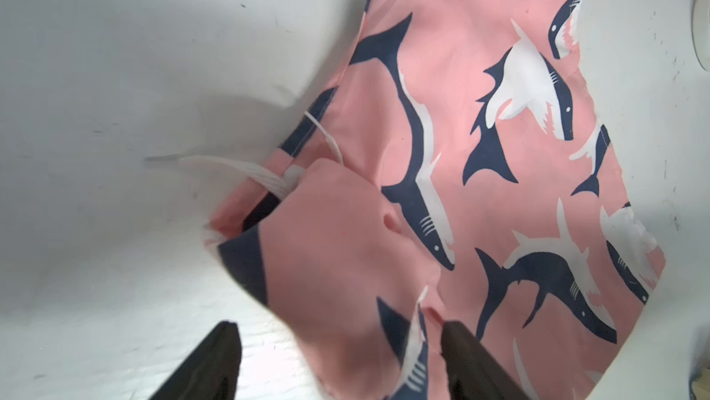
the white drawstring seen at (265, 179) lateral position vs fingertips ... Left by 3.7 cm.
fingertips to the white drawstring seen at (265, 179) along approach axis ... 5.8 cm.
